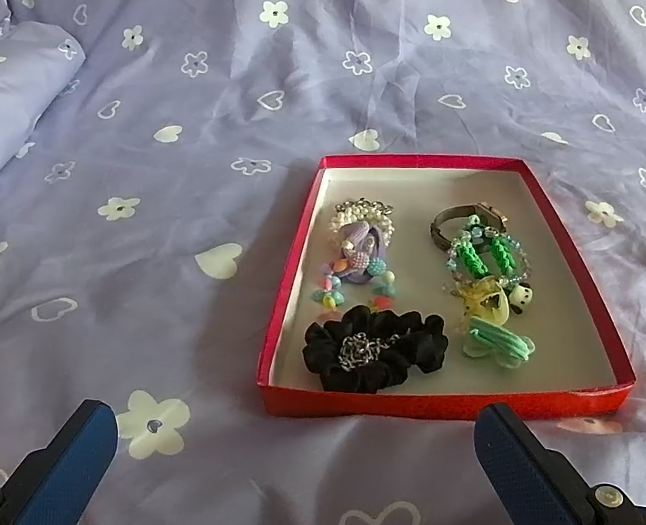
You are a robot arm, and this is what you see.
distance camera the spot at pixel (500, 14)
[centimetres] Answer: approximately 54.8 cm
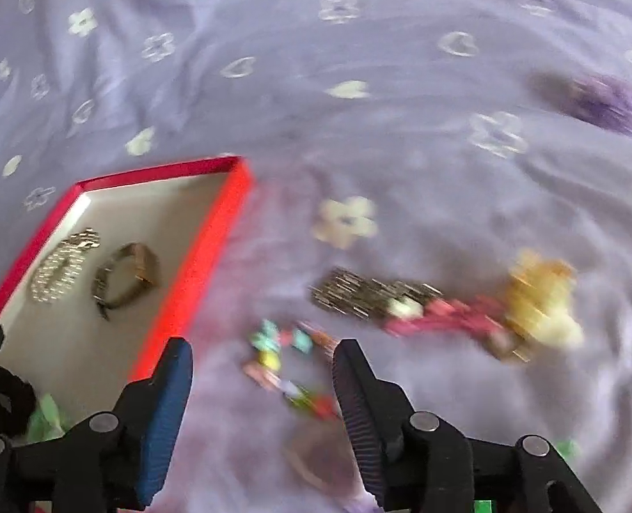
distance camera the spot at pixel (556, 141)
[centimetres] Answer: approximately 26.1 cm
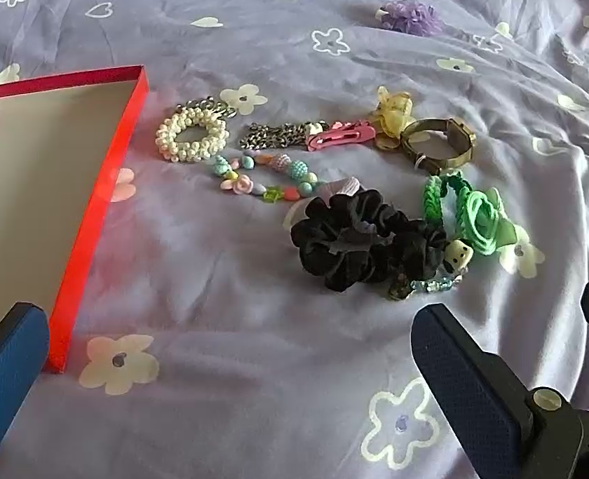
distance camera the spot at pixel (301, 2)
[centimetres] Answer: approximately 50.1 cm
